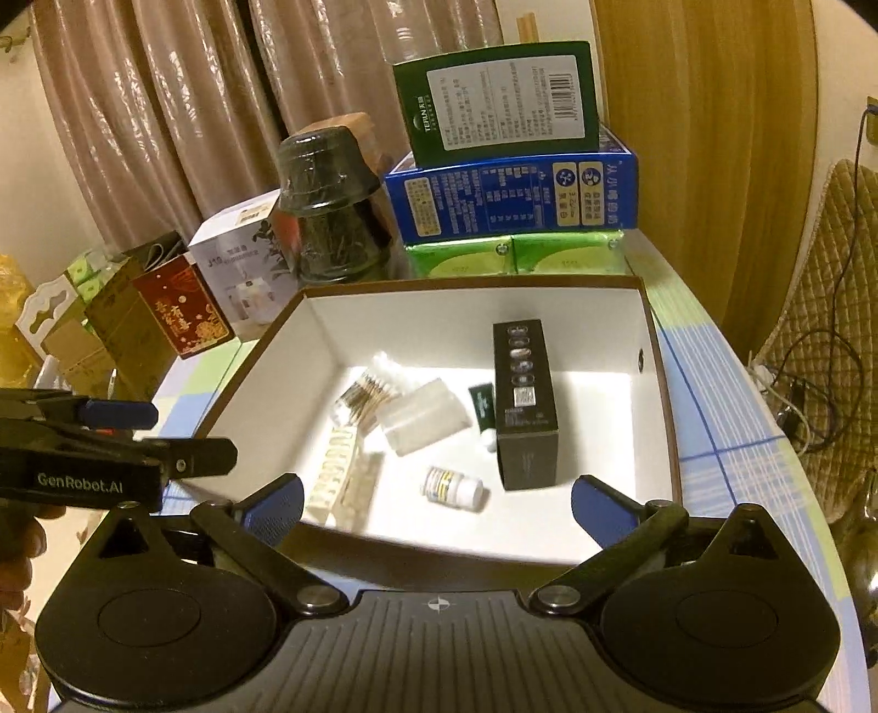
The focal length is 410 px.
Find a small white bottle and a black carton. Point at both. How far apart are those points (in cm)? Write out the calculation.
Small white bottle: pixel (454, 487), depth ≈ 31.7 cm
Black carton: pixel (524, 406), depth ≈ 28.9 cm
Offset across the image ≈ 8.2 cm
Depth offset = 31.7 - 28.9 = 2.8 cm
Straight-line distance = √(offset across the image² + depth offset²) = √(8.2² + 2.8²) = 8.7 cm
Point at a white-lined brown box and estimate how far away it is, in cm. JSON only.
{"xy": [264, 384], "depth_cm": 36.4}
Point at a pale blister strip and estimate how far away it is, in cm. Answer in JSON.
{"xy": [341, 477], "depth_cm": 32.4}
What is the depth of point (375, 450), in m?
0.391
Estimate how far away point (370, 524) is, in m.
0.335
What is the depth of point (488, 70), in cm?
31.7
